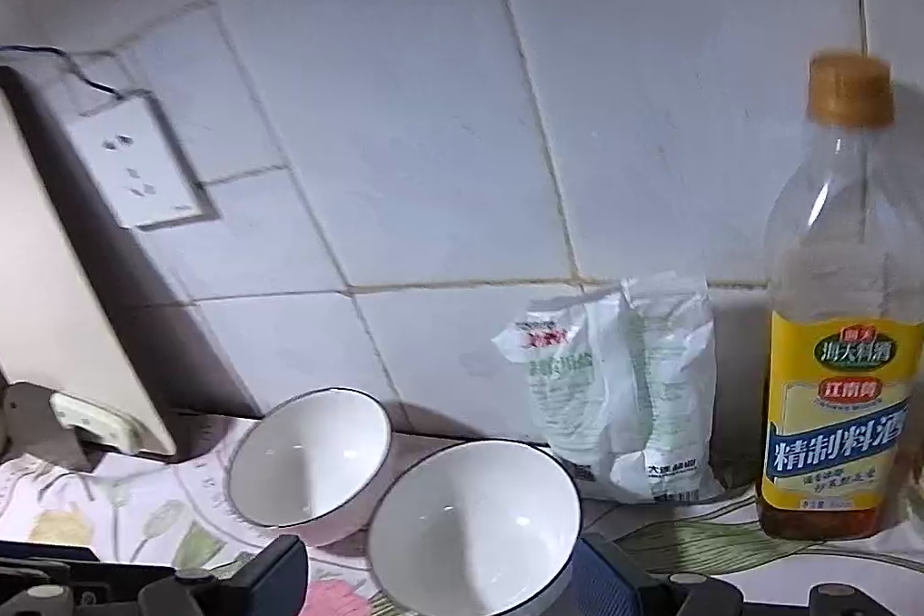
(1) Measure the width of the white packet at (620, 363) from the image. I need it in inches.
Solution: 3.9 in
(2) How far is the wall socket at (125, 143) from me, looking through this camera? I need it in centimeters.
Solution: 38.3 cm
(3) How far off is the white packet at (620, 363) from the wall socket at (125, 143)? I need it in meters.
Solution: 0.333 m
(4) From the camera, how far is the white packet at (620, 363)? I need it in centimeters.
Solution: 33.8 cm
